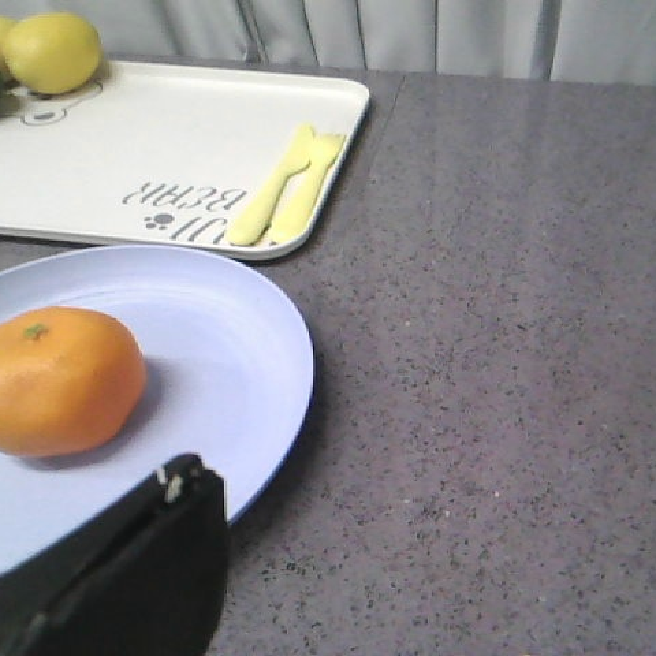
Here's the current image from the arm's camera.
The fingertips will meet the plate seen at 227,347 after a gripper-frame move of 0.116 m left, 0.080 m down and 0.247 m forward.
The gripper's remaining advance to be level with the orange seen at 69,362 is 0.175 m.
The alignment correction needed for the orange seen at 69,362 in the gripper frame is 0.164 m left and 0.056 m down.
